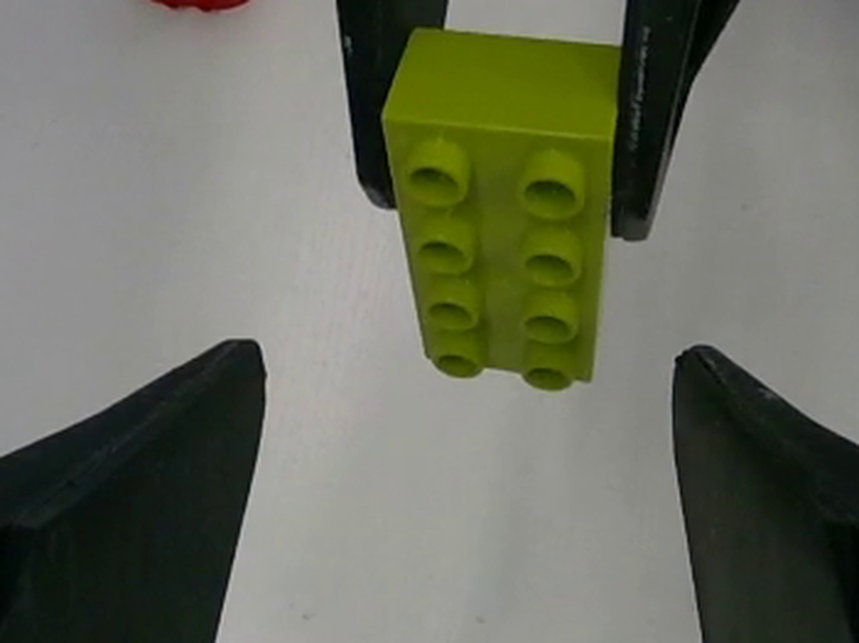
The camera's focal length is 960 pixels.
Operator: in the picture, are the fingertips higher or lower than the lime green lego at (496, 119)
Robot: lower
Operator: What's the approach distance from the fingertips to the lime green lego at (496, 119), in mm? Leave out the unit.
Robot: 13
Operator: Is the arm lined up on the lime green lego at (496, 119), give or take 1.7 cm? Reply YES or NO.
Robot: NO
